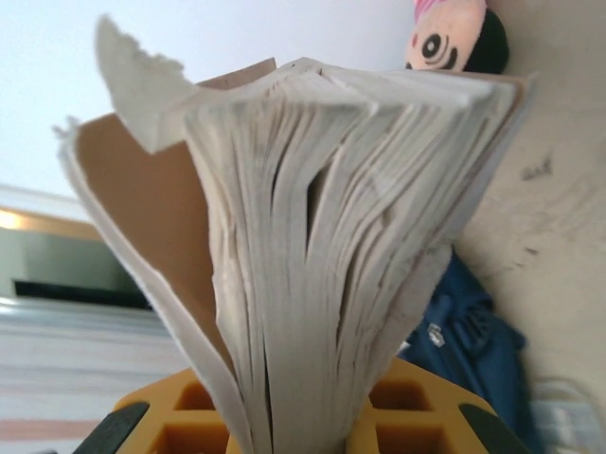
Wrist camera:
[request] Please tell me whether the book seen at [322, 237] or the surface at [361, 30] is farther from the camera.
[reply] The surface at [361, 30].
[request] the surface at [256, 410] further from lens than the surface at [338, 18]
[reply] No.
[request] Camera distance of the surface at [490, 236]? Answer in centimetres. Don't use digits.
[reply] Thirty-seven centimetres.
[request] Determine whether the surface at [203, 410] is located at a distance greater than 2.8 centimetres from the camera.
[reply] Yes.
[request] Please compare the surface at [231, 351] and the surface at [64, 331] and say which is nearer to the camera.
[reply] The surface at [231, 351].
